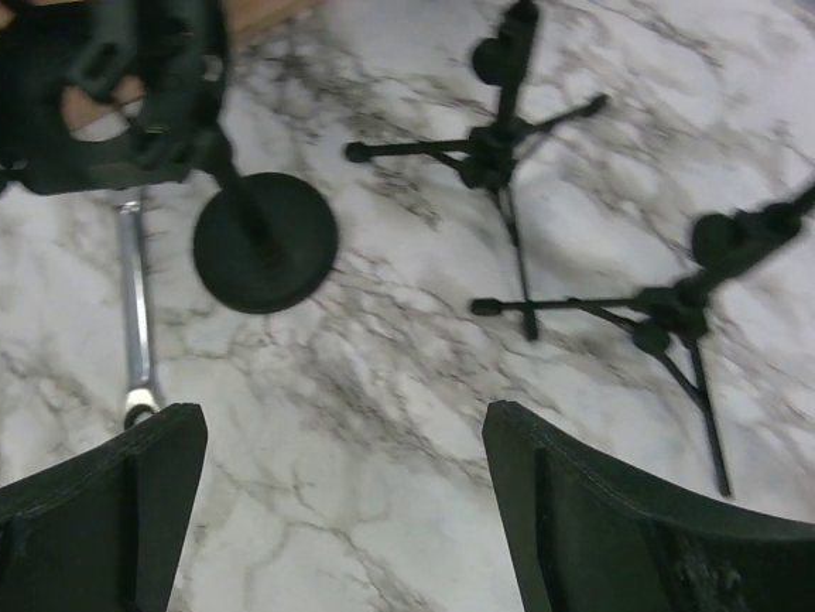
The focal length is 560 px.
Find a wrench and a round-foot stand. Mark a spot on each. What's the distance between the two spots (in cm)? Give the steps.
Wrench: at (141, 399), depth ≈ 37.9 cm
Round-foot stand: at (252, 276), depth ≈ 39.4 cm
Offset across the image ≈ 11.2 cm
Depth offset = 39.4 - 37.9 = 1.5 cm
Distance = sqrt(offset across the image^2 + depth offset^2) = sqrt(11.2^2 + 1.5^2) = 11.3 cm
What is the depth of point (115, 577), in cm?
9.5
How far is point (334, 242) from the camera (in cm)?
39.9
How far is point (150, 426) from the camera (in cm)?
12.2
